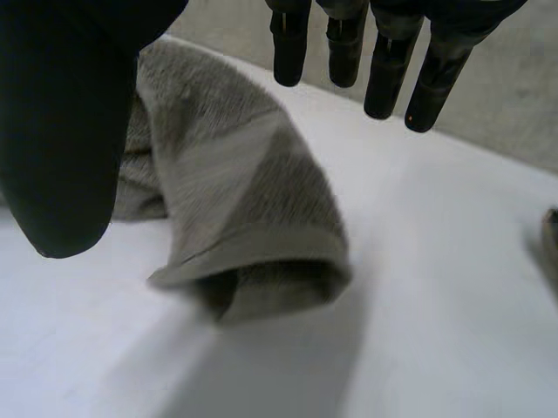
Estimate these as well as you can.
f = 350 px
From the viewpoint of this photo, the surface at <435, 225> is 34.1 cm away.
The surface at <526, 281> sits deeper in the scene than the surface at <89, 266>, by 8.9 cm.
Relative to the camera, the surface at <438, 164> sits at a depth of 49.1 cm.
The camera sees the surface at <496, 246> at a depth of 33.7 cm.
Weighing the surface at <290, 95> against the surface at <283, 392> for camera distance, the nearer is the surface at <283, 392>.
